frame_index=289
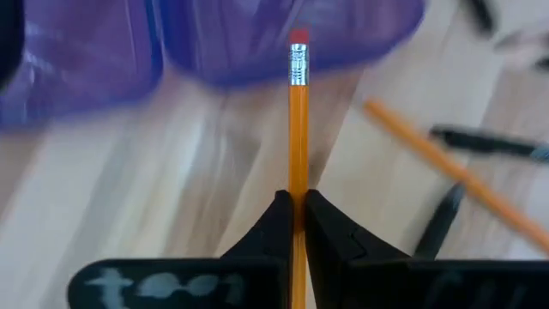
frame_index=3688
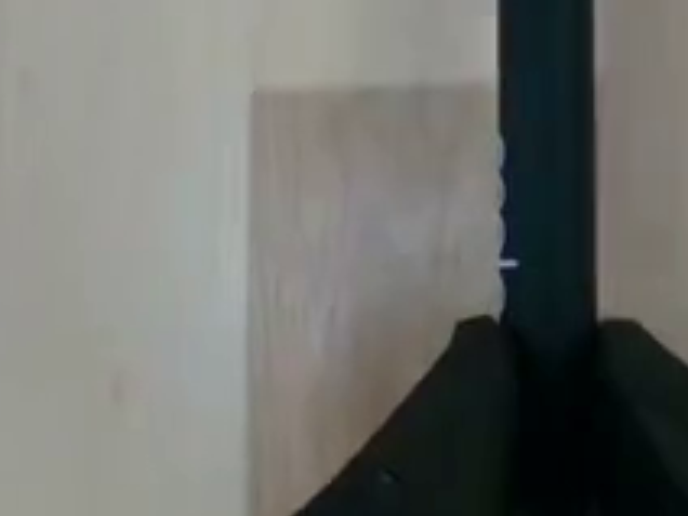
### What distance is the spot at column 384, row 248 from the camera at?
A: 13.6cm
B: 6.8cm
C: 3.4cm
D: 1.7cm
A

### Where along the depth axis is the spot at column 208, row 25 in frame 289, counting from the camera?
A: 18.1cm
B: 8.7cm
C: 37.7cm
A

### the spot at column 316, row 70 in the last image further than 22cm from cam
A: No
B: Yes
A

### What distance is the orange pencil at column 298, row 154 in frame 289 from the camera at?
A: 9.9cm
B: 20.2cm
A

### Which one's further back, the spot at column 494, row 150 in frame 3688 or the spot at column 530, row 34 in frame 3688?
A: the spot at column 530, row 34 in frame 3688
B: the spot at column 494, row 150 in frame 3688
B

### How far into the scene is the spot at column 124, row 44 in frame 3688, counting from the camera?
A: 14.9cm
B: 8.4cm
A

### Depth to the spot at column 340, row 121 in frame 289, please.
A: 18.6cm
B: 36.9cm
A

